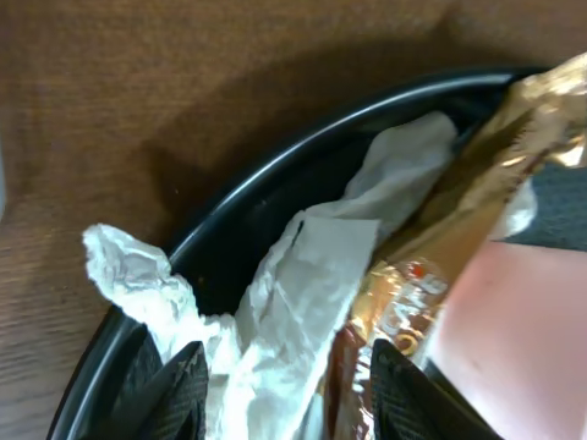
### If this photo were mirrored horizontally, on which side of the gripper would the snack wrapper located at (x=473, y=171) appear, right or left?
left

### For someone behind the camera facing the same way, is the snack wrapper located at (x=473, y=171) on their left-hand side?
no

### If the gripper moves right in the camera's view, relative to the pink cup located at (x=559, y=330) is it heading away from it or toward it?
toward it

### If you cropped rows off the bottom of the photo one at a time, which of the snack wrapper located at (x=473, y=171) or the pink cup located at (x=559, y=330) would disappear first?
the pink cup

